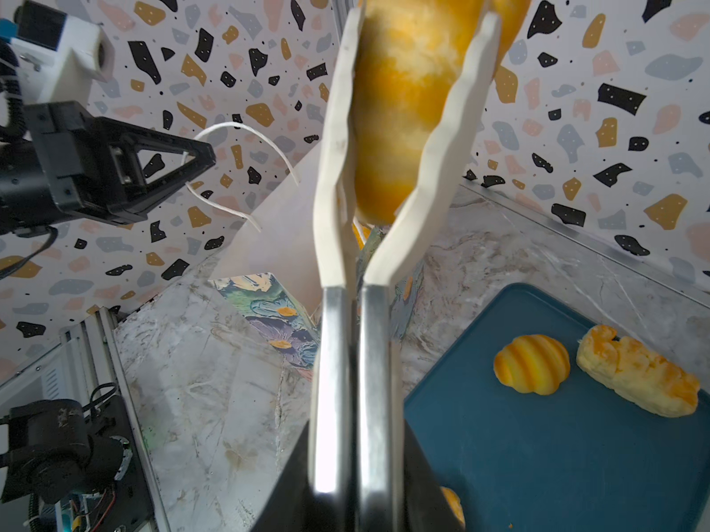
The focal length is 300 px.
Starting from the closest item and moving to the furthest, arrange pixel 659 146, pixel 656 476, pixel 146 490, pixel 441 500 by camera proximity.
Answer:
pixel 441 500 → pixel 656 476 → pixel 659 146 → pixel 146 490

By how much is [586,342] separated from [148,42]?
0.761 meters

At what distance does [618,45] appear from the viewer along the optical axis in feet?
1.157

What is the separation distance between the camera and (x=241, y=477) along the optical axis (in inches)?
15.80

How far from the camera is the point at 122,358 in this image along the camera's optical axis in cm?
54.7

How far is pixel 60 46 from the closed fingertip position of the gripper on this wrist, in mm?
314

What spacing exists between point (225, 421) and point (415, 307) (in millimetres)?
335

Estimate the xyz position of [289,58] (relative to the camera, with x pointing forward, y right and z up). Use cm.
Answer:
(62.2, -13.7, 40.6)

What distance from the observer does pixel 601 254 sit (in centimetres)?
48.7

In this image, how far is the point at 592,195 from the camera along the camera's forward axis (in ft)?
1.559

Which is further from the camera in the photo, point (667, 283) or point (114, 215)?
point (667, 283)

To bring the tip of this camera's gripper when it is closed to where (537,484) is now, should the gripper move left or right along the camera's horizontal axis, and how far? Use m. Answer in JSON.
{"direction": "right", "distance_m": 0.204}

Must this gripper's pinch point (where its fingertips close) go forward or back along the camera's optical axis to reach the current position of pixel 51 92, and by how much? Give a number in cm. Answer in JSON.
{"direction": "forward", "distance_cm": 11.9}

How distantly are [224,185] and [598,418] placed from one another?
0.743m

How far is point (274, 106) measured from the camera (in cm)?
65.0

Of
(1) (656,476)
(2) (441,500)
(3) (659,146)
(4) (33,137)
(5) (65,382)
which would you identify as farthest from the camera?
(5) (65,382)

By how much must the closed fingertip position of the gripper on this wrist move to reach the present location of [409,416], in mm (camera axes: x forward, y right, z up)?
(304, 71, -137)

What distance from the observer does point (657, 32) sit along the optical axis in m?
0.325

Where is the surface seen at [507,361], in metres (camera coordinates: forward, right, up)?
(0.383, 0.197, -0.114)

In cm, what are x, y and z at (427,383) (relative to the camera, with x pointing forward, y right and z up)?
(41.7, 10.1, -15.3)

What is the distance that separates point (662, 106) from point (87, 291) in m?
0.964

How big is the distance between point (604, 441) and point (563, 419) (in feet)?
0.137

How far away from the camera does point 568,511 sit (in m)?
0.318

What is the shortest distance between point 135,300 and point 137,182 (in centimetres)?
55.6

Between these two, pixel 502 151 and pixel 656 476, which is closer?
pixel 656 476

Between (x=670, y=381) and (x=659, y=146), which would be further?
(x=659, y=146)

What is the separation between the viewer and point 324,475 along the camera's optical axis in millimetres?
64
